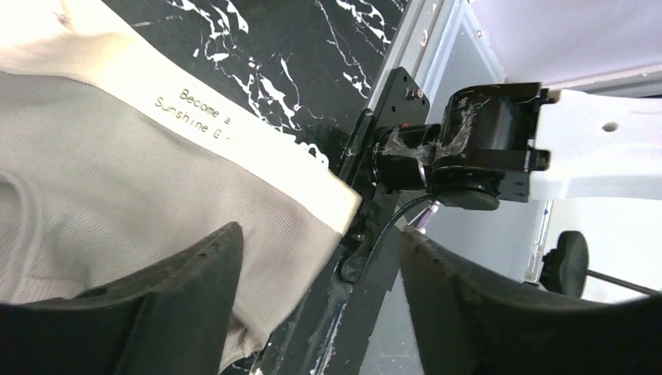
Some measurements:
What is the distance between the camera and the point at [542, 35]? It's about 470 mm away.
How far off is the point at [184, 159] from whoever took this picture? Close to 220 mm.
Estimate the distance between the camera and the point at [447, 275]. That's 93 mm.
